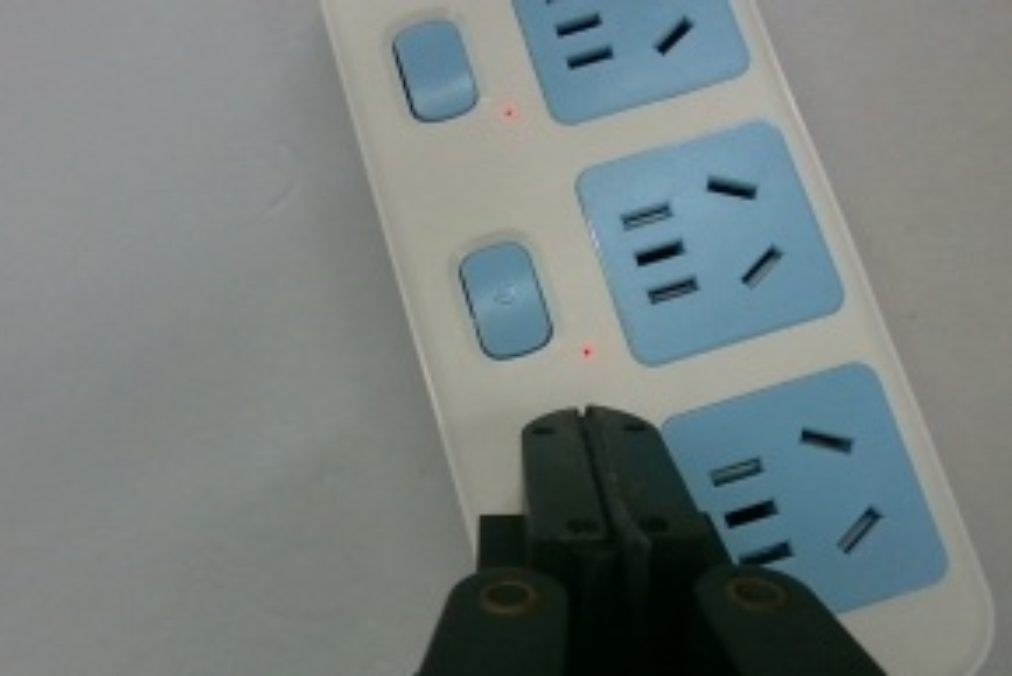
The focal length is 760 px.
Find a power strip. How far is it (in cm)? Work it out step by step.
Pixel: (709, 246)
Endpoints: (440, 419), (860, 262)
Size in pixels = √((860 - 440)² + (419 - 262)²) = 448 px
Actual size ≈ 7.0 cm
Distance = focal length · actual size / size in pixels = 760 · 7.0 / 448 = 11.9 cm
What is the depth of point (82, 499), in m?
0.145
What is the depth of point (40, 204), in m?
0.156
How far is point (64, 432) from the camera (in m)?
0.147
